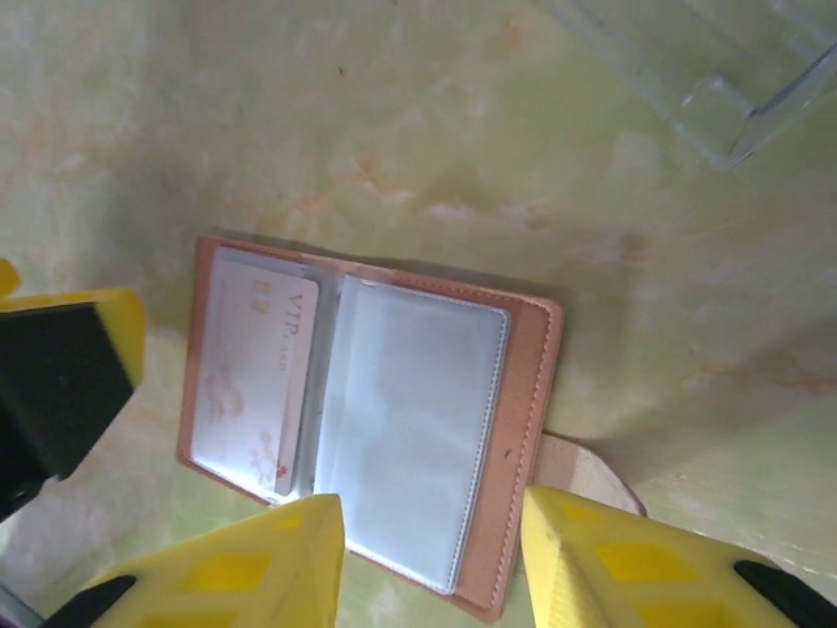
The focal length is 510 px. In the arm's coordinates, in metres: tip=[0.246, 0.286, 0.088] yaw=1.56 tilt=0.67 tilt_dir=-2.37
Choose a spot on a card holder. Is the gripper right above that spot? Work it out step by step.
Card holder: pixel (523, 432)
Spot straight below the gripper: (547, 433)
Gap right in the picture: about -0.008 m
Gap up in the picture: about 0.000 m
Picture right, in the arm's axes = (cos(yaw), sin(yaw)) = (cos(1.56), sin(1.56)) = (0.011, 1.000)
Picture up, in the arm's axes = (-sin(yaw), cos(yaw)) = (-1.000, 0.011)
Move = gap right * picture right + gap up * picture up = -0.008 * (0.011, 1.000) + 0.000 * (-1.000, 0.011) = (0.000, -0.008) m
Goal = tip + move = (0.246, 0.286) + (0.000, -0.008) = (0.246, 0.278) m
Length of the move = sqrt(0.000^2 + (-0.008)^2) = 0.008 m
Lined up (within 0.02 m)? 0.008 < 0.02, so yes
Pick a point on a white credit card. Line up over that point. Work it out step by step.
White credit card: pixel (256, 380)
Spot straight below the gripper: (547, 433)
Gap right in the picture: about -0.122 m
Gap up in the picture: about 0.014 m
Picture right, in the arm's axes = (cos(yaw), sin(yaw)) = (cos(1.56), sin(1.56)) = (0.011, 1.000)
Picture up, in the arm's axes = (-sin(yaw), cos(yaw)) = (-1.000, 0.011)
Move = gap right * picture right + gap up * picture up = -0.122 * (0.011, 1.000) + 0.014 * (-1.000, 0.011) = (-0.015, -0.122) m
Goal = tip + move = (0.246, 0.286) + (-0.015, -0.122) = (0.231, 0.164) m
Length of the move = sqrt((-0.015)^2 + (-0.122)^2) = 0.123 m
Lined up to begin with (within 0.02 m)? 0.123 >= 0.02, so no
